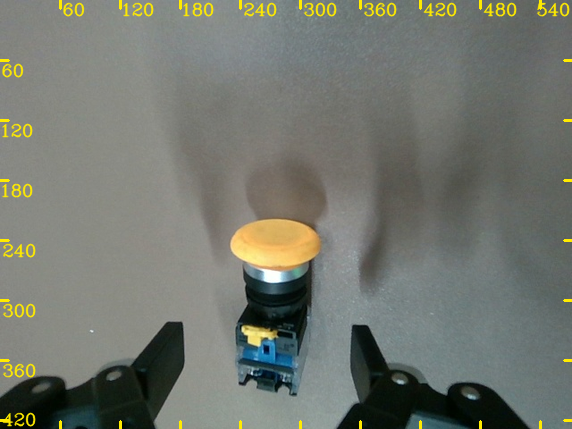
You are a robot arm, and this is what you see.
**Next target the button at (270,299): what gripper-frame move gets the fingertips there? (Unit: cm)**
right: 0.3, up: 3.0, back: 1.7

